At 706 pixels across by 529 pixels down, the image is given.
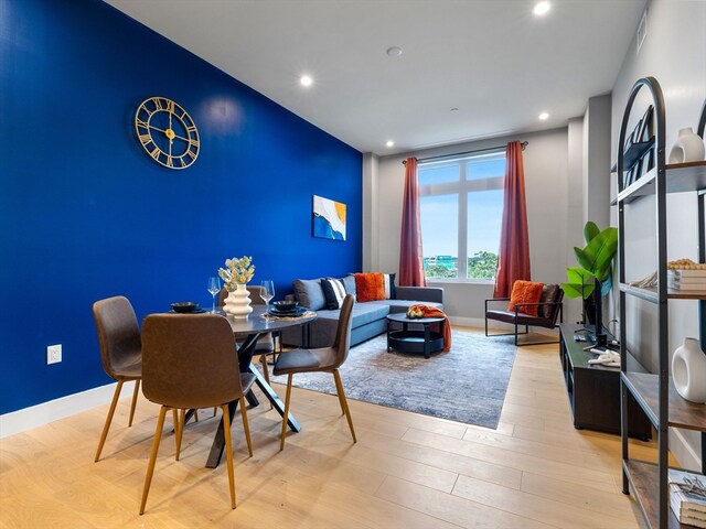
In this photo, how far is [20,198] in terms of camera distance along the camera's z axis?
7.22ft

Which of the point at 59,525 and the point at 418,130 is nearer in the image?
the point at 59,525

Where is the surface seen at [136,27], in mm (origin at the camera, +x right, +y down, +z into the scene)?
(-1807, -1982, 2820)

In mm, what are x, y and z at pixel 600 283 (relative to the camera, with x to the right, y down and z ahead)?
(2342, 183, 3199)

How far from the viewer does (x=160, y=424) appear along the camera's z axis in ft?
5.00

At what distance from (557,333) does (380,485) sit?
4.40m

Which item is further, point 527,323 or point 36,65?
point 527,323

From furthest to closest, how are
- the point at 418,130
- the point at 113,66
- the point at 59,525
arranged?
the point at 418,130 → the point at 113,66 → the point at 59,525

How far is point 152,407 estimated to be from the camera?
254cm

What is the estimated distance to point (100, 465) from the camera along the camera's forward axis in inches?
71.9

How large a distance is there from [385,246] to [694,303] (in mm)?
5024

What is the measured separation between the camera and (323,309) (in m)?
4.65

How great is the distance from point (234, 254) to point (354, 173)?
3236 millimetres

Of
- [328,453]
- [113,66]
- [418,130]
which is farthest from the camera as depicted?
[418,130]

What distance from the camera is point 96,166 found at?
2578 millimetres

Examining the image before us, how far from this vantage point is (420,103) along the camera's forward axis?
431 cm

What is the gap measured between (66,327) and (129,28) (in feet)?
7.97

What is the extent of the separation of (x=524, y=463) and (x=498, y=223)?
4358 mm

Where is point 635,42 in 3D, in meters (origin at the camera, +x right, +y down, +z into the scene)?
(2.46, -1.93, 2.94)

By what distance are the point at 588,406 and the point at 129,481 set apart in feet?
8.92

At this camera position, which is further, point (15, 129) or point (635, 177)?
point (635, 177)

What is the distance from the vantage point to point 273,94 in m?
4.11

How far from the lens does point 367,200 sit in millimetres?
6449
